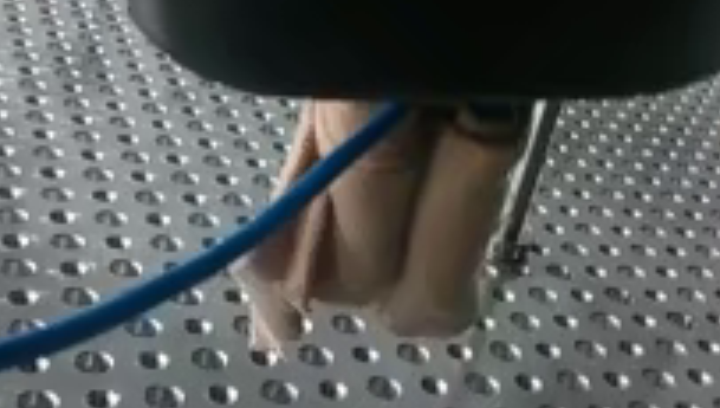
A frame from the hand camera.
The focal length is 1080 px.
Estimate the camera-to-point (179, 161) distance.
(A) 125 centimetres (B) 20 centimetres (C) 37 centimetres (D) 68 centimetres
C

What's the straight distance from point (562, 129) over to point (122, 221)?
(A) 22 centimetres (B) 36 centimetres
A

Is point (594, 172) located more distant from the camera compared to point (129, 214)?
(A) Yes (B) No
A

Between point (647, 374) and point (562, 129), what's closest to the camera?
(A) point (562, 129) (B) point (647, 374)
B

